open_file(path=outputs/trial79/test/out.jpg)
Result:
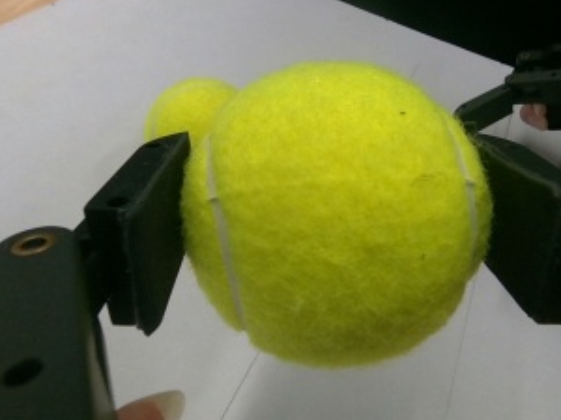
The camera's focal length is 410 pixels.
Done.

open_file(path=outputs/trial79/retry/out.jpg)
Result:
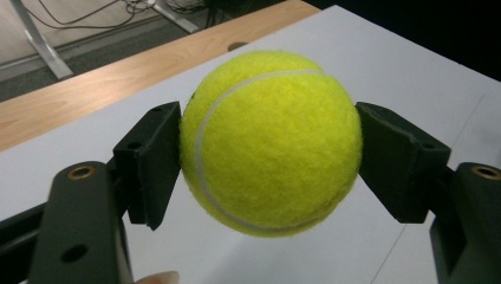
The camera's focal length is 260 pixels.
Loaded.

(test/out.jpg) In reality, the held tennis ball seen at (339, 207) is 6.7 cm wide.
